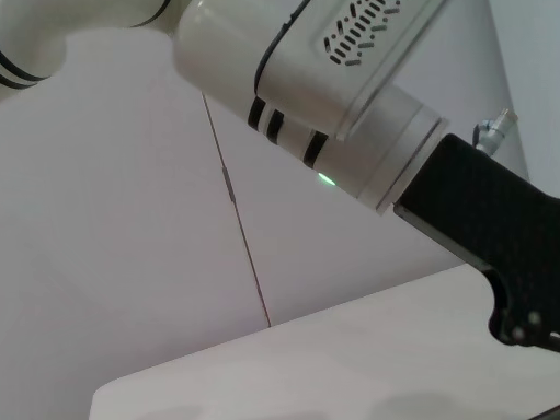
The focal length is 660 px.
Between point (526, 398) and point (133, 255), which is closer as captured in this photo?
point (526, 398)

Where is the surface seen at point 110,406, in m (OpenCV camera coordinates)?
(-0.175, 0.203, 0.681)

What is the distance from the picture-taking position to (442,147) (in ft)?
1.060

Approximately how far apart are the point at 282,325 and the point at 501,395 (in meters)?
0.339

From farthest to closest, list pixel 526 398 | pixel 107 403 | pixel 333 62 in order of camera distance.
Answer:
pixel 107 403
pixel 526 398
pixel 333 62

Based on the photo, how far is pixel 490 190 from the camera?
31.9cm

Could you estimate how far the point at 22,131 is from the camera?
731 mm

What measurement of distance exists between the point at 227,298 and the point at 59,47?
1.647ft

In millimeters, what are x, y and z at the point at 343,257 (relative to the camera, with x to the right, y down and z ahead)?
(79, 59, 824)

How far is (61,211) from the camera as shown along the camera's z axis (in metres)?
0.752

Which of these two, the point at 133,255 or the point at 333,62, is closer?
the point at 333,62

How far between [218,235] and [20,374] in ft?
0.927

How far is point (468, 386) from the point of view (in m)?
0.530

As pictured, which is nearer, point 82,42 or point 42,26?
point 42,26

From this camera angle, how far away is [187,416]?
0.615 m

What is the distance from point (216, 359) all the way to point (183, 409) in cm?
11.7

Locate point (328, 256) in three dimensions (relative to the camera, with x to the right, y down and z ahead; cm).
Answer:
(6.0, 5.8, 82.0)

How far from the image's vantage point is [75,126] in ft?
2.428

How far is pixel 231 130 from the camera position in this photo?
0.771 meters

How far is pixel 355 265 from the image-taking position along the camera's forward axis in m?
0.828

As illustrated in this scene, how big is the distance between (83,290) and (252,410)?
0.933ft

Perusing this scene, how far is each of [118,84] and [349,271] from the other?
35.4cm

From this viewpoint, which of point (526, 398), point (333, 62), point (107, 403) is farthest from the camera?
point (107, 403)
